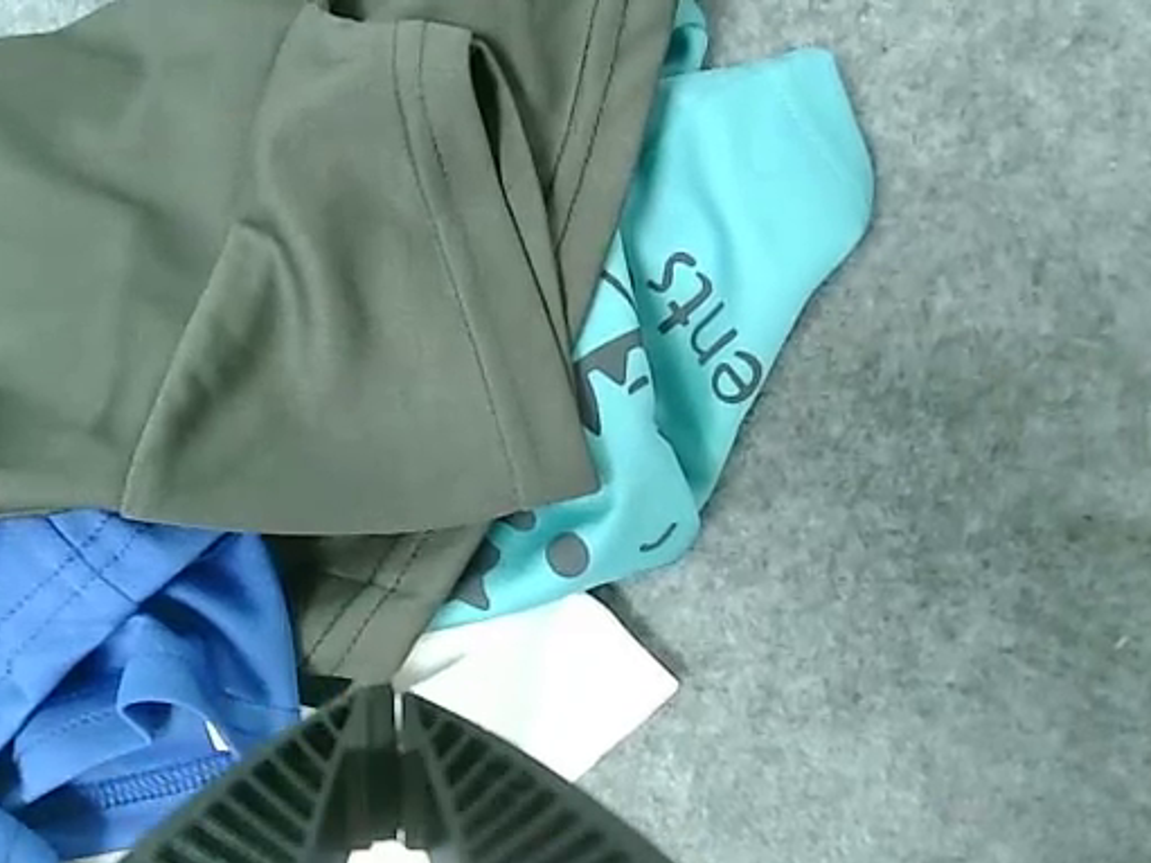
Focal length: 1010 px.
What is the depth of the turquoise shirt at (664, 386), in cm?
24.9
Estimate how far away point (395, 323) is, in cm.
23.4
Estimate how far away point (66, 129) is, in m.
0.252
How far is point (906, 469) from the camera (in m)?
0.260
